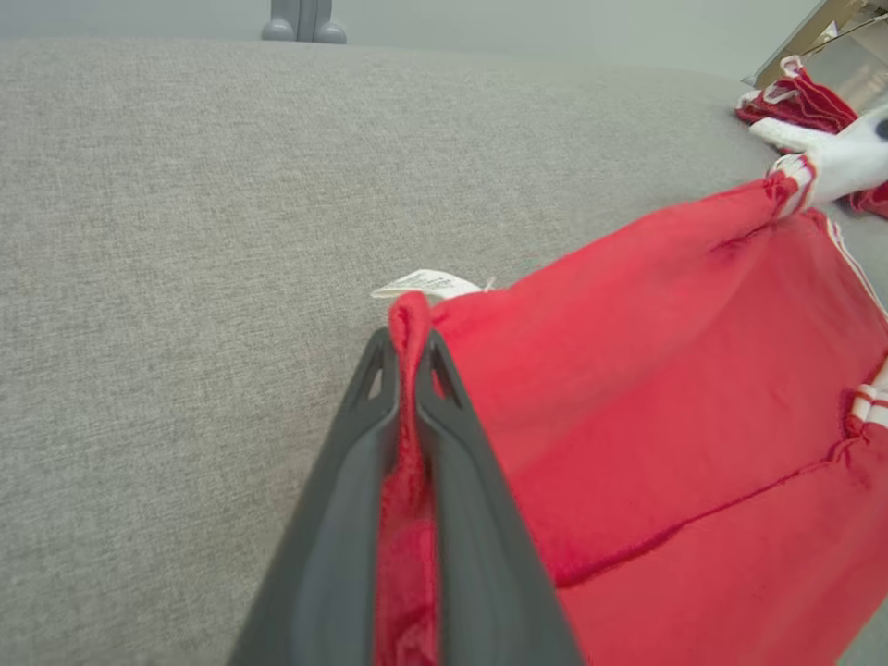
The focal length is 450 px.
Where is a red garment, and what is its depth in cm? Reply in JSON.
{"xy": [665, 362], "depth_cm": 20.7}
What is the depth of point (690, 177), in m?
0.311
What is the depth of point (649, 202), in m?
0.277
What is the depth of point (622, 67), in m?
0.422
